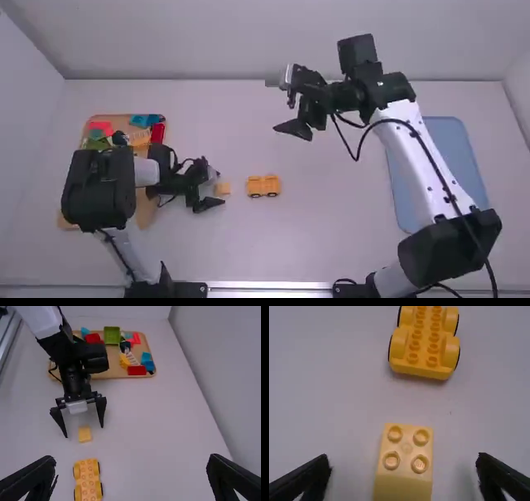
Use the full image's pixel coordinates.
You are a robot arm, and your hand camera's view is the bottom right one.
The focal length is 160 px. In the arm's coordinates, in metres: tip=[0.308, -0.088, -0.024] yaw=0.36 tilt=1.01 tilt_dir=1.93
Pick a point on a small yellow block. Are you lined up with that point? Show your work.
Small yellow block: pixel (405, 466)
Where the gripper would land if it went straight down: (403, 462)
Error right in the picture ≈ 0.001 m
Error up in the picture ≈ -0.004 m
Picture right, in the arm's axes = (cos(yaw), sin(yaw)) = (cos(0.36), sin(0.36)) = (0.936, 0.352)
Picture up, in the arm's axes = (-sin(yaw), cos(yaw)) = (-0.352, 0.936)
Move = error right × picture right + error up × picture up = 0.001 × (0.936, 0.352) + (-0.004) × (-0.352, 0.936) = (0.002, -0.003) m
Target = tip + move = (0.308, -0.088) + (0.002, -0.003) = (0.310, -0.091) m
Length of the move = √(0.002² + (-0.003)²) = 0.004 m
Lined up (within 0.02 m)? 0.004 < 0.02, so yes
